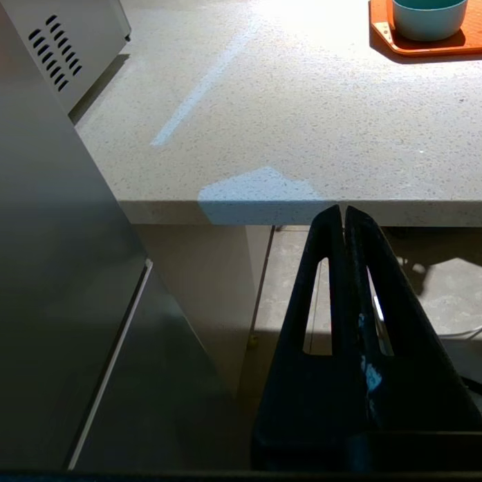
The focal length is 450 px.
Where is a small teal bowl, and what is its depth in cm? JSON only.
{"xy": [433, 10], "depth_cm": 61.1}
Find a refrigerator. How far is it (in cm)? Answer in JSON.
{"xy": [37, 370], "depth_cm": 31.5}
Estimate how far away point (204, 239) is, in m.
0.862
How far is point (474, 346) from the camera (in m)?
1.188
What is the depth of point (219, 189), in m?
0.495
